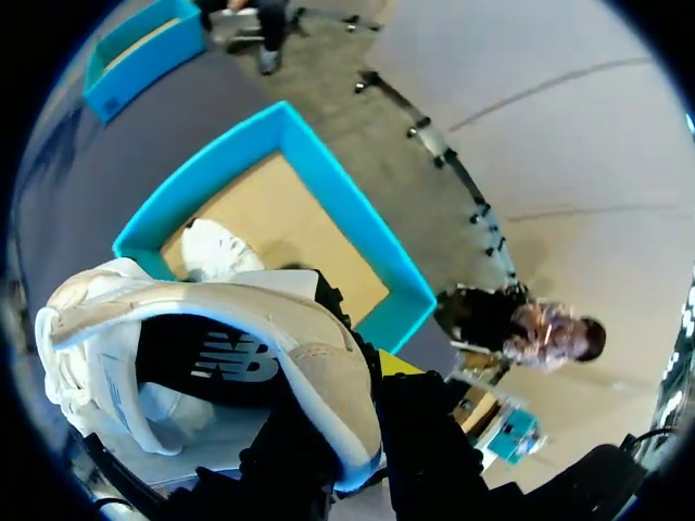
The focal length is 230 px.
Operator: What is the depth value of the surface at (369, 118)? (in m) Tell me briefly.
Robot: Maybe 1.27 m.
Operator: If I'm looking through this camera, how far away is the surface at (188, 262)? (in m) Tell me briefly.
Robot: 0.25 m or so.
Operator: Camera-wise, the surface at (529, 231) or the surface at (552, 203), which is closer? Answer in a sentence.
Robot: That would be the surface at (552, 203).
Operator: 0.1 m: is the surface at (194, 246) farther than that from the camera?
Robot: yes
